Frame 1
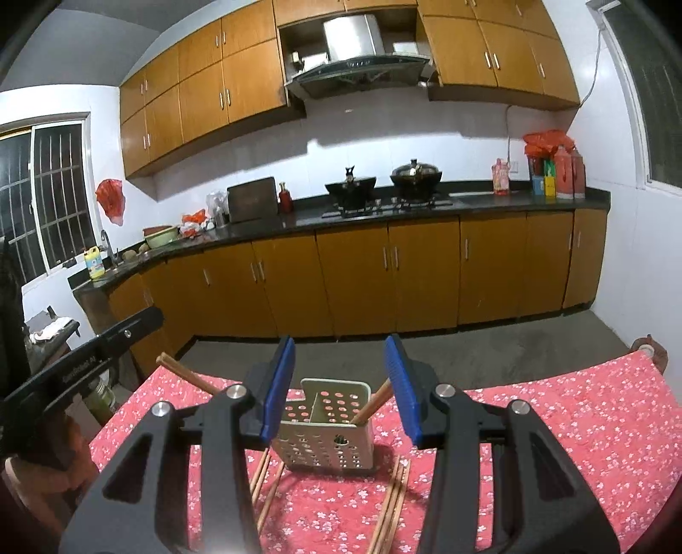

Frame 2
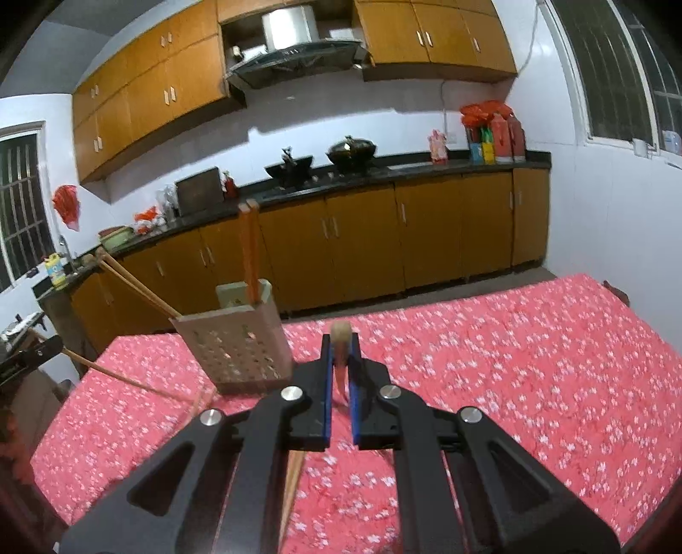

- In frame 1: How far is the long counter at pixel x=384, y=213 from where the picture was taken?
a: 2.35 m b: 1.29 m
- b
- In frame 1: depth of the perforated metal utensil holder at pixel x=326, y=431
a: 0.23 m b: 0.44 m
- a
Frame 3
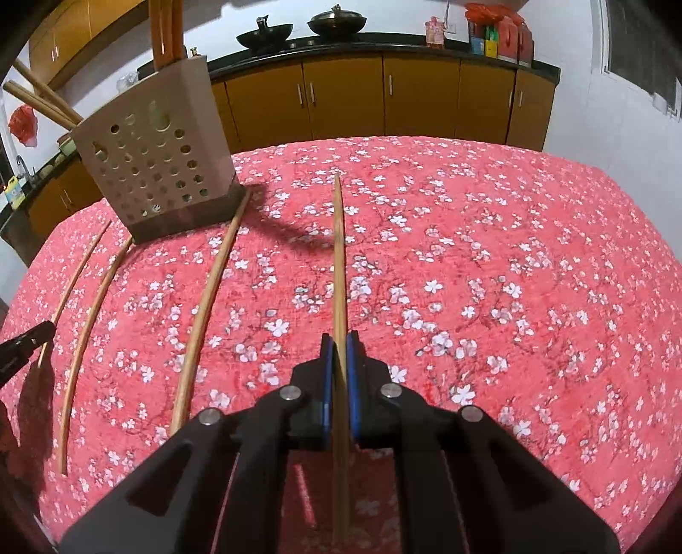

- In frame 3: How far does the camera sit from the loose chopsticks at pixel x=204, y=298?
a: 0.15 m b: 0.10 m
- a
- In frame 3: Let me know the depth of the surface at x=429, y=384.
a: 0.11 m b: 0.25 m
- a
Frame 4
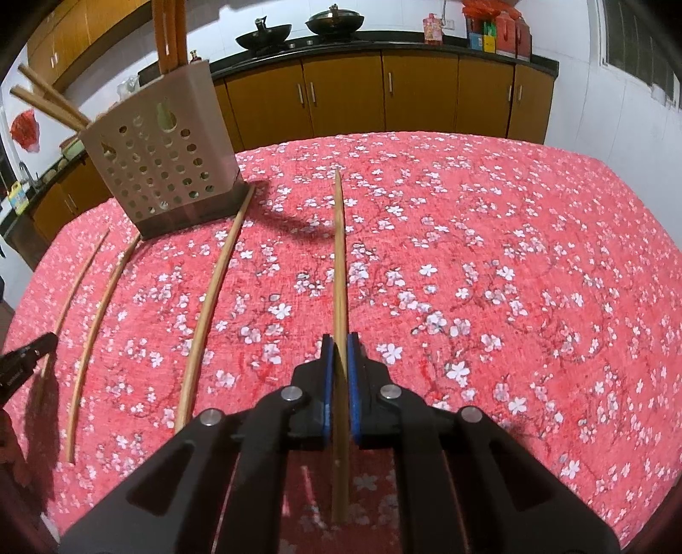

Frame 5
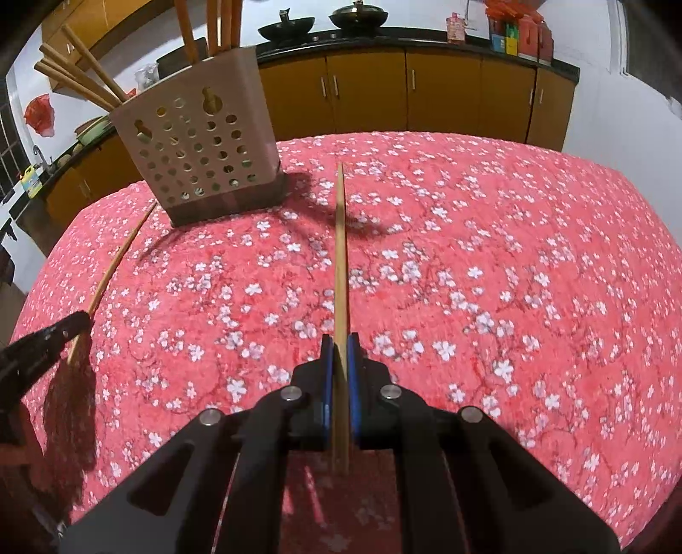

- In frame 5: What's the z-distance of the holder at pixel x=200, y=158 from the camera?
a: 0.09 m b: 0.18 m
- b
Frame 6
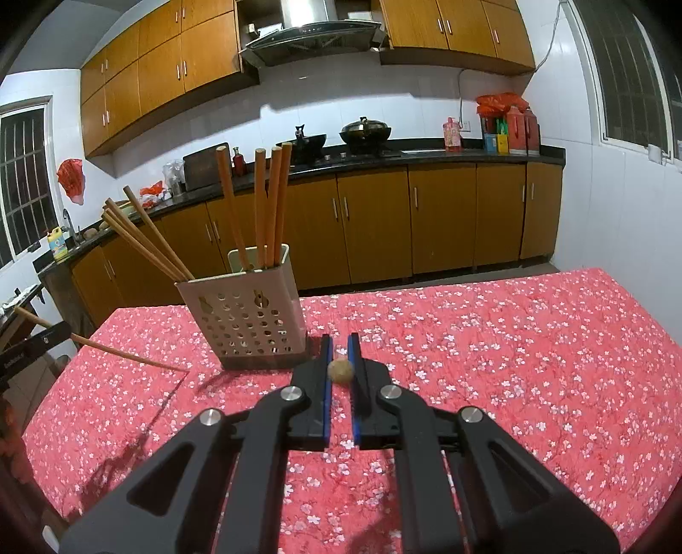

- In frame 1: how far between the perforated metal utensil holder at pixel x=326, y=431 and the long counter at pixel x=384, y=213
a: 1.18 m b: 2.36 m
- a
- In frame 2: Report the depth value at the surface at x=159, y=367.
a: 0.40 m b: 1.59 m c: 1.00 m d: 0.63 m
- a
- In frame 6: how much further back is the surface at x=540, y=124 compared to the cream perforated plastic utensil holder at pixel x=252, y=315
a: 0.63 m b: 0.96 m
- b
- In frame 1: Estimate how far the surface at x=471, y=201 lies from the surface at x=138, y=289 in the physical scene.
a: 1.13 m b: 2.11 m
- b
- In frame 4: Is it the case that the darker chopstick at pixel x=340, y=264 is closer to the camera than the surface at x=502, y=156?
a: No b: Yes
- b
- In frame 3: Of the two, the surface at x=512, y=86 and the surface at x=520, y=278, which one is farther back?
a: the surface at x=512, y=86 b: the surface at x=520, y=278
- a
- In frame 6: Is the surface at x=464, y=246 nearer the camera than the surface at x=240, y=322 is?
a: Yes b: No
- b
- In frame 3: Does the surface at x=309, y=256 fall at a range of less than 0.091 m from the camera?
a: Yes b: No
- b
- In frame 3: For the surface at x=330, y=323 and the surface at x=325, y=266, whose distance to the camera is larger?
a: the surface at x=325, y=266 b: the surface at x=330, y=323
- a
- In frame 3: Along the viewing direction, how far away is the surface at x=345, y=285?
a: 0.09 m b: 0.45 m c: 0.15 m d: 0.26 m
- c
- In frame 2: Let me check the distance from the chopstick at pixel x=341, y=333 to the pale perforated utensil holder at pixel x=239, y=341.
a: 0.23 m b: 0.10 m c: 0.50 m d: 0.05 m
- a
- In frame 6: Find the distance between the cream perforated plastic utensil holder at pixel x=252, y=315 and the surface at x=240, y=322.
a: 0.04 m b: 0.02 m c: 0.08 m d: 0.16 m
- b
